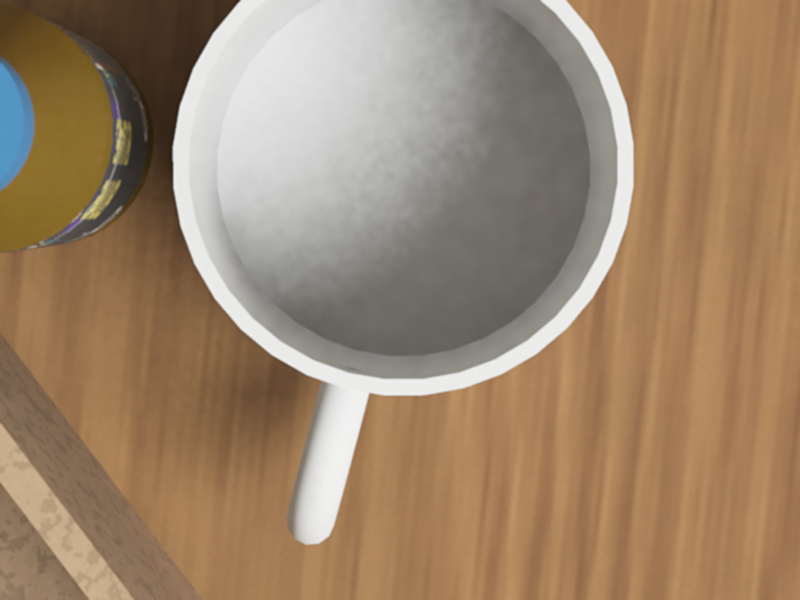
Prompt: How far does the camera sit from the spot at column 666, row 468 in millimetres? Roughly is fine.
Response: The depth is 626mm.

Prompt: Less than 1500mm from the camera: is that where the spot at column 561, row 271 is?
Response: Yes.

Prompt: I'm checking: the mug at pixel column 399, row 196 further than 1100mm from the camera?
Response: No.

Prompt: The spot at column 313, row 136 to the mug at pixel column 399, row 196, how far in millimetres? Roughly is fine.
Response: 24mm or so.

Prompt: I'd like the distance from the camera to the spot at column 9, row 260. (Unit: millimetres) Roughly is fine.
Response: Somewhere near 624mm.

Prompt: Let me know the depth of the spot at column 463, row 394. (Unit: millimetres) Roughly is fine.
Response: I'd estimate 625mm.

Prompt: Find the depth of the spot at column 313, row 136. (Unit: millimetres) Roughly is fine.
Response: Close to 619mm.

